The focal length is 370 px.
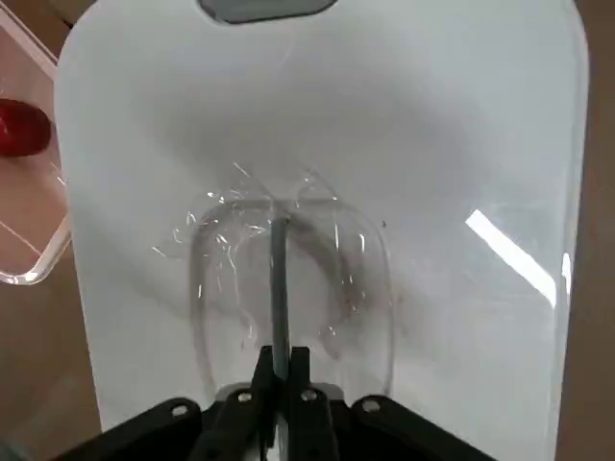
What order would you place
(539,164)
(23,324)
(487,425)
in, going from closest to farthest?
1. (539,164)
2. (487,425)
3. (23,324)

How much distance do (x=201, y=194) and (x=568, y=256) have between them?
0.699 feet

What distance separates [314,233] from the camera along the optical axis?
170 mm

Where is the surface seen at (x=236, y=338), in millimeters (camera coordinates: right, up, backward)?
(-35, -52, -182)

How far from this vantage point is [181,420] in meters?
0.099

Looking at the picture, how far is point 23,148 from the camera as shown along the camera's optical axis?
0.458 m

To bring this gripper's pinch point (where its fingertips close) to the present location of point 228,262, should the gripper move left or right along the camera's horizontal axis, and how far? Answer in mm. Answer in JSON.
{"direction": "left", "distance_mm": 30}

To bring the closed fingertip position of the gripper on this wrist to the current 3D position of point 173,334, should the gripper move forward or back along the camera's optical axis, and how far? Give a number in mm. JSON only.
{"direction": "forward", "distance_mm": 28}

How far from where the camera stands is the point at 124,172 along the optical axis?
0.174 metres

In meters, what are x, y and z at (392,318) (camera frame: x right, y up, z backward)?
(0.039, -0.040, -0.172)

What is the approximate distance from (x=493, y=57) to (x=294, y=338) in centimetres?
14.9

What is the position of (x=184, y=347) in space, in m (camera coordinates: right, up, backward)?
(-0.062, -0.057, -0.184)

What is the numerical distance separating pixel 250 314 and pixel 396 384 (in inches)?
3.03

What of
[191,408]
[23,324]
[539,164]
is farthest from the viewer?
[23,324]

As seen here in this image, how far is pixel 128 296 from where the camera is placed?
0.599 feet

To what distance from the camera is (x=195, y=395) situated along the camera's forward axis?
188 mm

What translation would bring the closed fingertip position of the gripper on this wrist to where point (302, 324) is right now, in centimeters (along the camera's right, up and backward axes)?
(0.5, 1.1, -2.1)

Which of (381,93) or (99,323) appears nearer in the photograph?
(381,93)

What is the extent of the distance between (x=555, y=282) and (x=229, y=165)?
6.03 inches

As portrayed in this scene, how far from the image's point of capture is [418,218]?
163mm

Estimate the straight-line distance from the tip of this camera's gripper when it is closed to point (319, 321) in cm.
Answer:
2.8

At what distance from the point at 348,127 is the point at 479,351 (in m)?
0.117

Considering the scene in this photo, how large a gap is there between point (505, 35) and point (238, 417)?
6.53 inches

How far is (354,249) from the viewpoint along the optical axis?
16.9 centimetres

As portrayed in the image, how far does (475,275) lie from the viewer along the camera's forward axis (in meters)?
0.163

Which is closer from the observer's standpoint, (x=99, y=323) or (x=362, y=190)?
(x=362, y=190)
